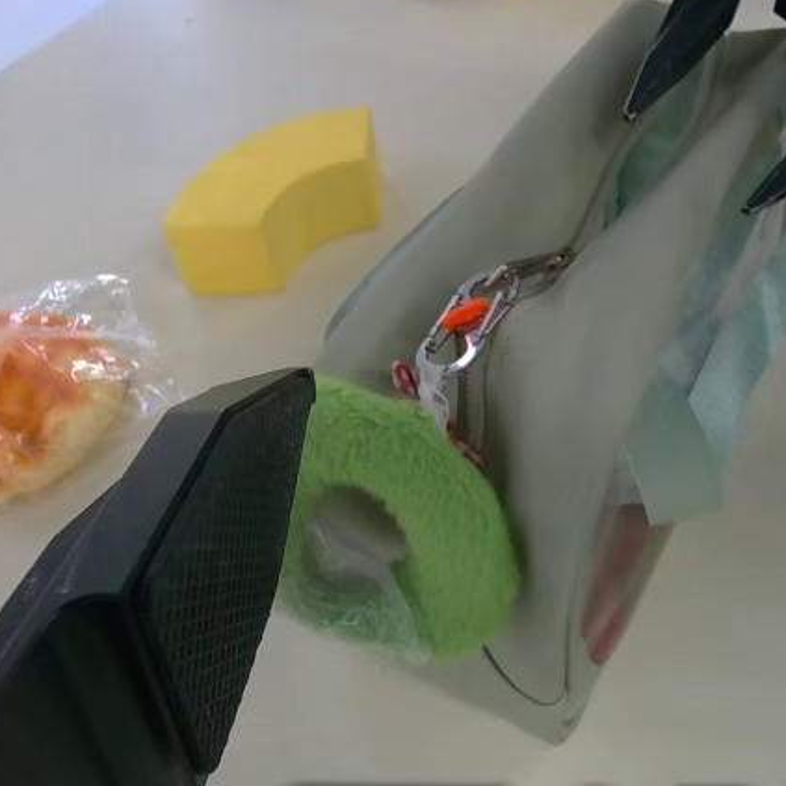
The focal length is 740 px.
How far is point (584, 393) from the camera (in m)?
0.148
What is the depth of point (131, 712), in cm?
6.1
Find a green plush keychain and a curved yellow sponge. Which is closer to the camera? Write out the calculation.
Green plush keychain: at (402, 526), depth ≈ 13.6 cm
Curved yellow sponge: at (274, 201), depth ≈ 35.5 cm
Comparison: 13.6 < 35.5
Closer to the camera: green plush keychain
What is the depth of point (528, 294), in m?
0.169
